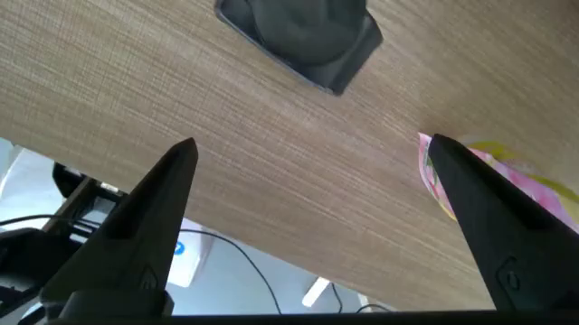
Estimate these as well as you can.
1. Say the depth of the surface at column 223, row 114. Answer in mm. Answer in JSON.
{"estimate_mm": 212}
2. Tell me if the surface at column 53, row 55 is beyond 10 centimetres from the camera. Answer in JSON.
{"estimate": true}
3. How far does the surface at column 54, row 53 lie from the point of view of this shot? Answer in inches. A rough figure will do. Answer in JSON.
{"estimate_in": 8}
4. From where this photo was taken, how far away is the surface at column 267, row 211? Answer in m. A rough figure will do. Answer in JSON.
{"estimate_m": 0.24}
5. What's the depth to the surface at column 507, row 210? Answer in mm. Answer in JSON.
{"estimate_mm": 78}
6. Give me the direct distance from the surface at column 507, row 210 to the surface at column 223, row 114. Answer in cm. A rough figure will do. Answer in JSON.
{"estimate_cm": 18}
